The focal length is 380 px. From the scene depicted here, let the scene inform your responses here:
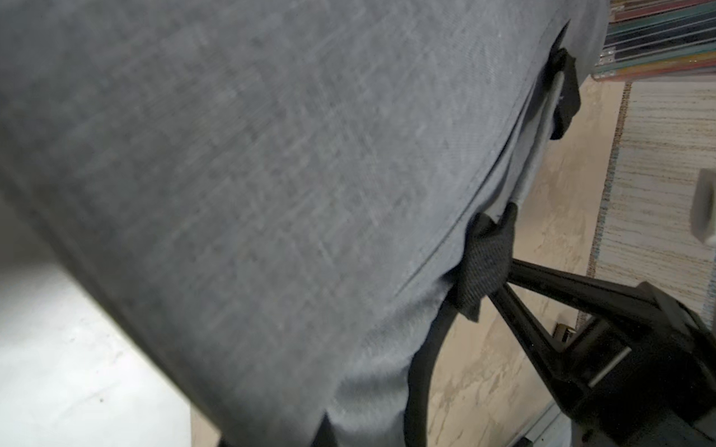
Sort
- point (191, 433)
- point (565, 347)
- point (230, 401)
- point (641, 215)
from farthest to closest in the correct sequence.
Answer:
point (641, 215) → point (565, 347) → point (191, 433) → point (230, 401)

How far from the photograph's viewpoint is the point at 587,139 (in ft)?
1.471

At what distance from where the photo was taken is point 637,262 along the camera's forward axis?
618 millimetres

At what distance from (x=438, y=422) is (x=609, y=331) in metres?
0.162

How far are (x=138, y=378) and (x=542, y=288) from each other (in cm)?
22.2

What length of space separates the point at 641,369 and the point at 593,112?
0.998 feet

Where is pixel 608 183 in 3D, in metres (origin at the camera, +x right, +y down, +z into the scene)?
(0.352, -0.060, 0.624)

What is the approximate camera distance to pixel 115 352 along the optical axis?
11.9 centimetres

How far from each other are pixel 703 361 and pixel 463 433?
0.703ft

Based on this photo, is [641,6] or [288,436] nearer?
[288,436]

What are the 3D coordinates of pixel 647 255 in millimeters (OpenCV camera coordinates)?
(384, 34, 610)

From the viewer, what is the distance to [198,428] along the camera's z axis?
6.14 inches

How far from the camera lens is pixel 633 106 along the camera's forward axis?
0.595m

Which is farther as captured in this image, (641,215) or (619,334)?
(641,215)

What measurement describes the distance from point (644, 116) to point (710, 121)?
62 millimetres

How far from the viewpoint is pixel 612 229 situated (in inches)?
24.83

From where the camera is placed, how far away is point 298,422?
79mm

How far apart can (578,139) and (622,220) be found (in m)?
0.252

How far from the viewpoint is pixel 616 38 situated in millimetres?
389

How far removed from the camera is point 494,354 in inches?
15.53

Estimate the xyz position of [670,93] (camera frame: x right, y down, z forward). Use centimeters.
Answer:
(40.3, -16.6, 57.1)

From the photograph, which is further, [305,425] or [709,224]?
[709,224]

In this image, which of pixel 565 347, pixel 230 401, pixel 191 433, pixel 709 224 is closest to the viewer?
pixel 230 401
